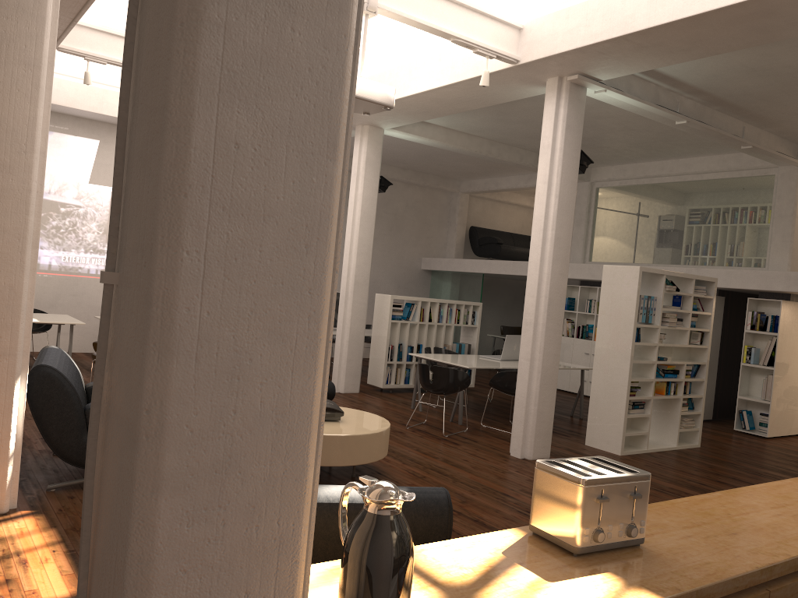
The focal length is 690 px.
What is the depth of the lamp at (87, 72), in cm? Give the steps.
Edge pixels: (87, 61), (87, 85)
Real size ≈ 35.6 cm
Apparent size = 85 − 61 = 24 px
Depth = focal length × real size / apparent size = 690 × 35.6 / 24 = 1023.5 cm
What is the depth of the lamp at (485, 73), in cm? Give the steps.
Edge pixels: (485, 57), (485, 87)
Real size ≈ 36.6 cm
Apparent size = 87 − 57 = 30 px
Depth = focal length × real size / apparent size = 690 × 36.6 / 30 = 841.8 cm
